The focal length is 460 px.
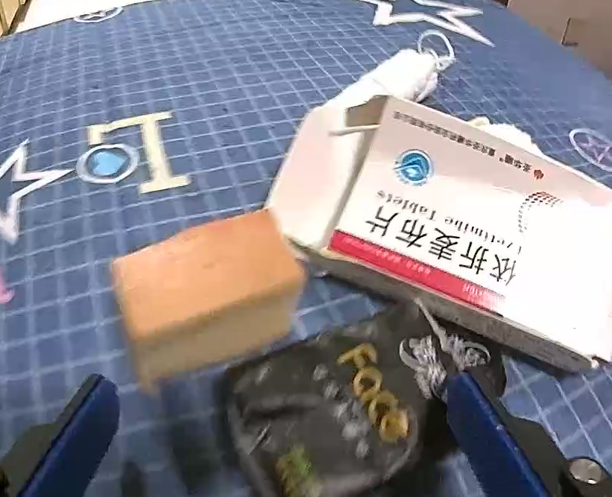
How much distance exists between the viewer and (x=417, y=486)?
0.379ft

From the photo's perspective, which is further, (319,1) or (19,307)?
(319,1)

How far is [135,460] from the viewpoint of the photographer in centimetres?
11.4

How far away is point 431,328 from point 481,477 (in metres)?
0.052

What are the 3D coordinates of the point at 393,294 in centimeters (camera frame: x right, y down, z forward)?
(3.0, 1.5, 15.1)

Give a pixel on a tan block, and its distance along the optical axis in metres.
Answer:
(210, 286), 0.117 metres

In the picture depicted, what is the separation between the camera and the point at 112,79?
243 millimetres

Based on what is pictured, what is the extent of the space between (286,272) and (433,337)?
0.046 metres

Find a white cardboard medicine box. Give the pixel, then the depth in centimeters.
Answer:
(460,245), 14.4 centimeters

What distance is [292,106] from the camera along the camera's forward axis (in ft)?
0.761

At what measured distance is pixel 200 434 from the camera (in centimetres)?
12.1

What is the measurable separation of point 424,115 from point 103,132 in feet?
0.502

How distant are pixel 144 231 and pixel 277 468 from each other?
105 millimetres

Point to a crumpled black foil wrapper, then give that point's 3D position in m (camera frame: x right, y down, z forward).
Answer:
(333, 431), at (0.007, 0.046, 0.109)

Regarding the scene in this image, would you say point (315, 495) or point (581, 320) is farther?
point (581, 320)

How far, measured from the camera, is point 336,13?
0.330 metres

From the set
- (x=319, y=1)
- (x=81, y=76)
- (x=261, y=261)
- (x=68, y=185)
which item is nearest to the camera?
(x=261, y=261)

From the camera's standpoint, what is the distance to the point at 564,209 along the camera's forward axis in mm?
143

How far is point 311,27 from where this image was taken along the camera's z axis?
1.005 feet

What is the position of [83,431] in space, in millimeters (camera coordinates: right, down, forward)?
(-48, 39, 85)
